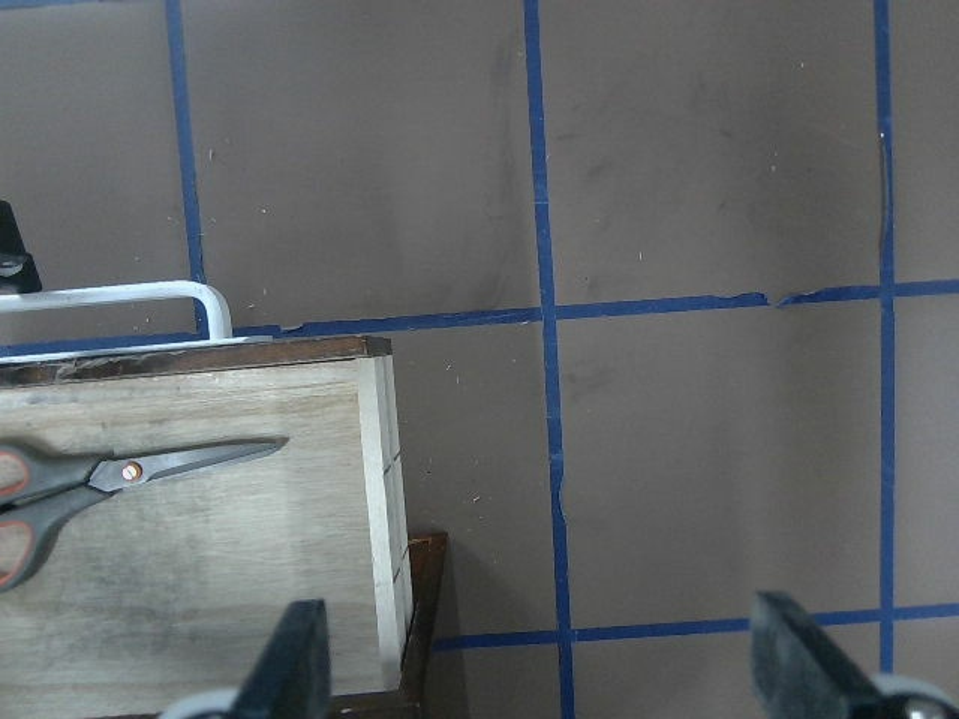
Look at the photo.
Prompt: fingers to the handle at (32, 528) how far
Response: 0.328 metres

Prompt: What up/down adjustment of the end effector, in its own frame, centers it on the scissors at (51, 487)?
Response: 0.030 metres down

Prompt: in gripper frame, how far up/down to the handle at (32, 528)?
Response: 0.052 metres down

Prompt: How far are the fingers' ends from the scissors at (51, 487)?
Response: 0.318 metres

